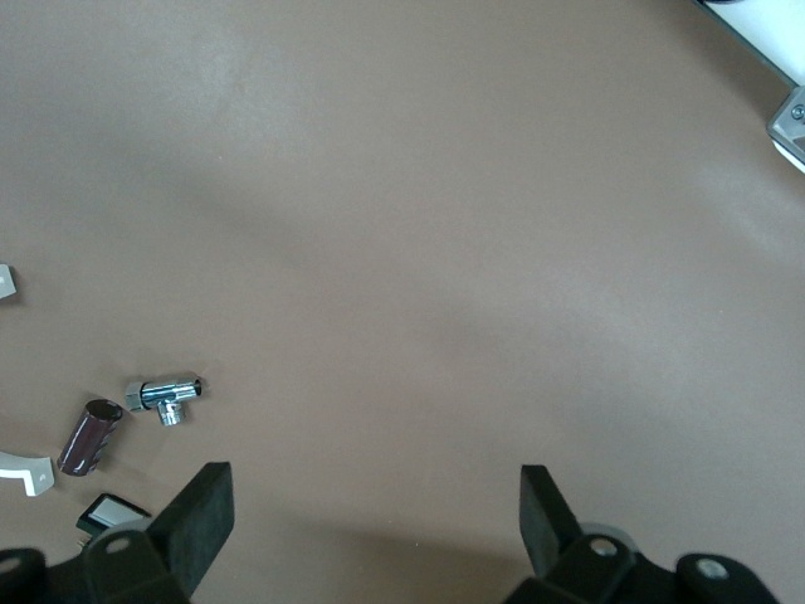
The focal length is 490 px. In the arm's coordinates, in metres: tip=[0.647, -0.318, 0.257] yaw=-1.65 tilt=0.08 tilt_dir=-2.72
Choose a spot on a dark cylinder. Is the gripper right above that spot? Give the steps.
Dark cylinder: pixel (98, 420)
Where the gripper would land: (382, 330)
Offset right in the image ≈ -0.240 m
Offset up in the image ≈ -0.067 m
Image right, in the arm's axes = (cos(yaw), sin(yaw)) = (cos(-1.65), sin(-1.65)) = (-0.079, -0.997)
Image up, in the arm's axes = (-sin(yaw), cos(yaw)) = (0.997, -0.079)
Move = offset right × image right + offset up × image up = -0.240 × (-0.079, -0.997) + (-0.067) × (0.997, -0.079) = (-0.048, 0.245) m
Target = tip + move = (0.647, -0.318) + (-0.048, 0.245) = (0.599, -0.073) m
Distance to move = √((-0.048)² + 0.245²) = 0.250 m
Lined up (within 0.02 m)? 0.250 ≥ 0.02, so no
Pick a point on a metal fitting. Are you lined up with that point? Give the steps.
Metal fitting: pixel (166, 395)
Where the gripper would land: (382, 330)
Offset right in the image ≈ -0.184 m
Offset up in the image ≈ -0.048 m
Image right, in the arm's axes = (cos(yaw), sin(yaw)) = (cos(-1.65), sin(-1.65)) = (-0.079, -0.997)
Image up, in the arm's axes = (-sin(yaw), cos(yaw)) = (0.997, -0.079)
Move = offset right × image right + offset up × image up = -0.184 × (-0.079, -0.997) + (-0.048) × (0.997, -0.079) = (-0.033, 0.187) m
Target = tip + move = (0.647, -0.318) + (-0.033, 0.187) = (0.614, -0.131) m
Distance to move = √((-0.033)² + 0.187²) = 0.190 m
Lined up (within 0.02 m)? 0.190 ≥ 0.02, so no
